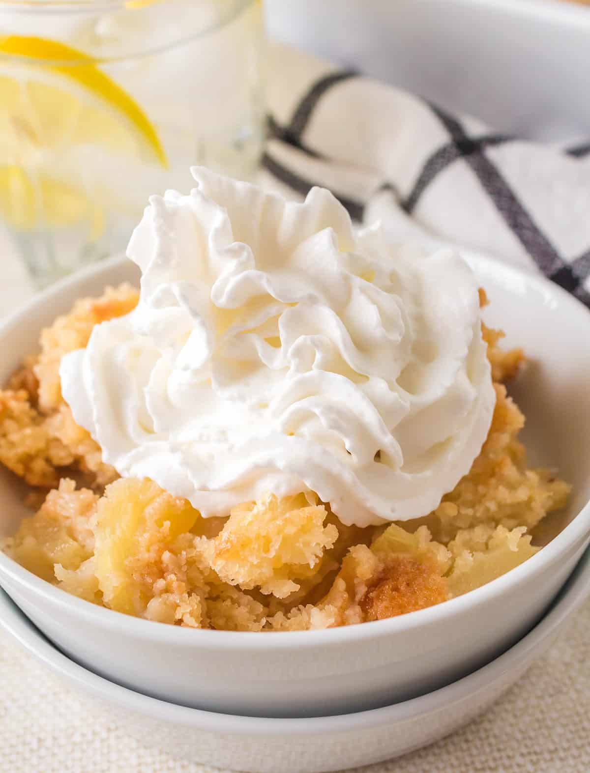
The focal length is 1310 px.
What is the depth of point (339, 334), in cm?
25.9
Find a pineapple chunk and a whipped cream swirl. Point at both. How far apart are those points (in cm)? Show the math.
Pineapple chunk: pixel (136, 540), depth: about 24.9 cm
Whipped cream swirl: pixel (286, 360), depth: about 26.1 cm
Gap across the image: about 4.5 cm
Depth gap = 26.1 - 24.9 = 1.2 cm
Total distance = sqrt(gap across the image^2 + depth gap^2) = sqrt(4.5^2 + 1.2^2) = 4.7 cm
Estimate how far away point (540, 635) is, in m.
0.251
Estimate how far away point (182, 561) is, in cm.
24.7
